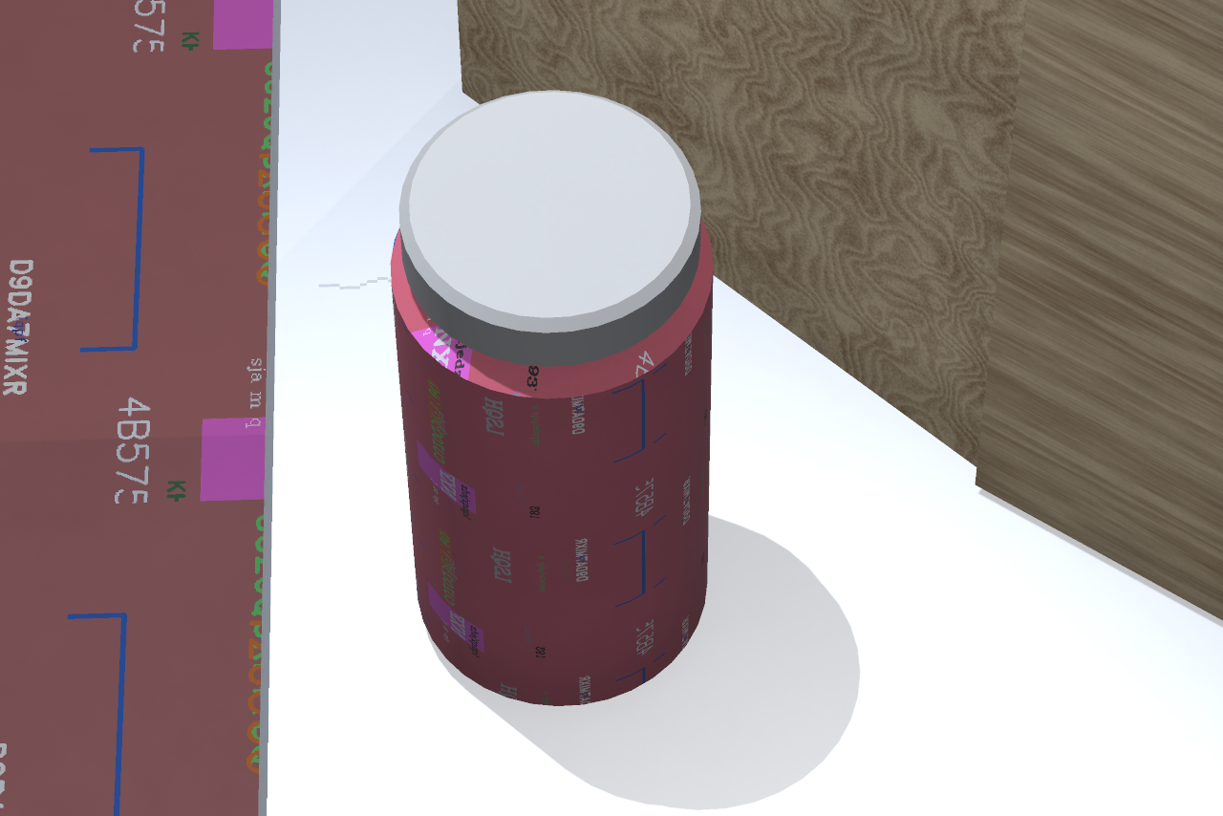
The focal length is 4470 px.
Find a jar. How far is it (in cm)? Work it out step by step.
Pixel: (555, 394)
Endpoints: (400, 397), (710, 397)
Apparent size = 710 - 400 = 310 px
Physical size ≈ 6.1 cm
Depth = focal length × physical size / apparent size = 4470 × 6.1 / 310 = 88.0 cm
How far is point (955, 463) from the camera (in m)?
0.975
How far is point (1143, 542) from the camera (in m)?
0.945
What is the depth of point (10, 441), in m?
2.009
